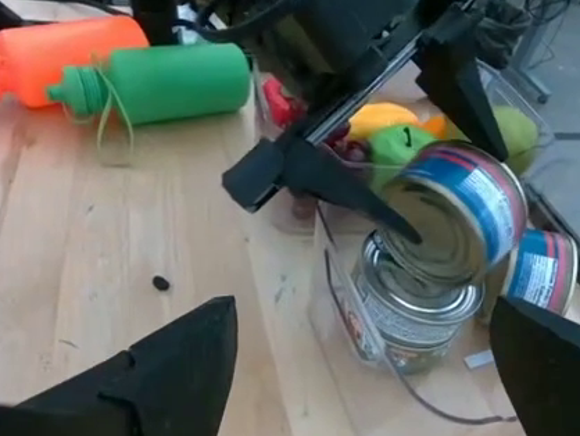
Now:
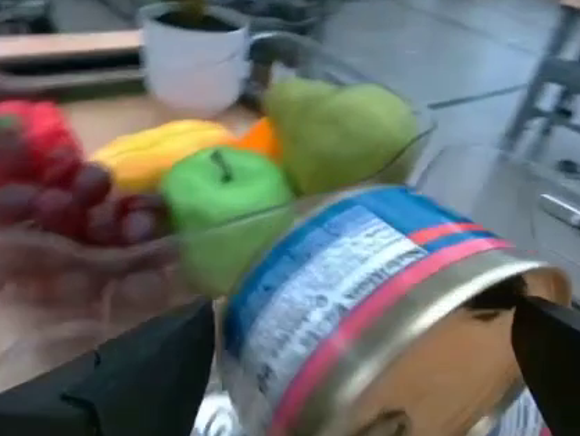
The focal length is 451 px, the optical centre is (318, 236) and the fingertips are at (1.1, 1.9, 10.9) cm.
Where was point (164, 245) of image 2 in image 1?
[366, 166]
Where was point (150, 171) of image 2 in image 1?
[365, 129]
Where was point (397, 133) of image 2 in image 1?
[521, 142]
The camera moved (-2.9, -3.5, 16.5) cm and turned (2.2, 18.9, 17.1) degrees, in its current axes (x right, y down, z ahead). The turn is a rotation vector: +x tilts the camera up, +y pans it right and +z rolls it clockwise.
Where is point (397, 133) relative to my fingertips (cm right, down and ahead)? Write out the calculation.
In image 1: (521, 142)
Lens distortion: small
Corrected for the turn = (521, 142) rotated by (-2.2, -18.9, -17.1) degrees = (331, 136)
Parallax in x = 331 − 397 = -66 px
Pixels from centre = 331 − 318 = 13 px
Depth = (focal length × move right − pixels from centre × move ahead) ÷ parallax = (451 × (-2.9) − 13 × 16.5) ÷ (-66) = (-1307.9 − 214.5) ÷ (-66) = -1522.4 ÷ (-66) = 23.1 cm
Right of the camera = (x − centre x) × depth ÷ focal length = (397 − 318) × 23.1 ÷ 451 = 4.0 cm
Down from the camera = (y − centre y) × depth ÷ focal length = (133 − 236) × 23.1 ÷ 451 = -5.3 cm
From the fingertips = (right, down, depth) − fingertips = (4.0, -5.3, 23.1) − (1.1, 1.9, 10.9) = (2.9, -7.2, 12.2) cm
Would the fingertips close on that exact spot? no
